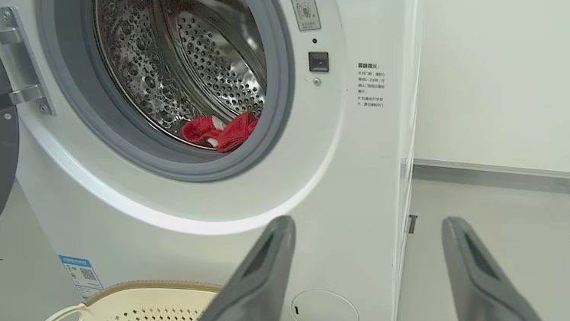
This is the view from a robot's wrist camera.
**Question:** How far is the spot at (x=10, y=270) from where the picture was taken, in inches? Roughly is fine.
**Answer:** It's roughly 34 in from the lens.

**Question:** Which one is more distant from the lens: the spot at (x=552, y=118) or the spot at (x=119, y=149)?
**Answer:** The more distant is the spot at (x=552, y=118).

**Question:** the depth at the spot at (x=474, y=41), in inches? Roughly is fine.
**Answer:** 32 in or so.

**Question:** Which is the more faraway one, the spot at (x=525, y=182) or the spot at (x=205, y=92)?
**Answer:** The farther one is the spot at (x=525, y=182).

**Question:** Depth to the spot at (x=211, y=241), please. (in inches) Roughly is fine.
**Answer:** The camera is 21 in from the spot at (x=211, y=241).

